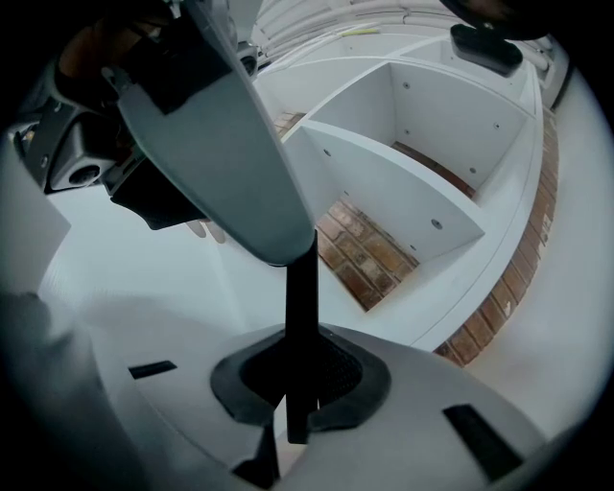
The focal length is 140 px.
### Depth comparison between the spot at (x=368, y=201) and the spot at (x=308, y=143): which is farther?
the spot at (x=368, y=201)

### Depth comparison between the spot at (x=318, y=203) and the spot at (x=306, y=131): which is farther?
the spot at (x=318, y=203)

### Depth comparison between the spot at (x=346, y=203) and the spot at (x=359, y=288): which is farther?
the spot at (x=346, y=203)

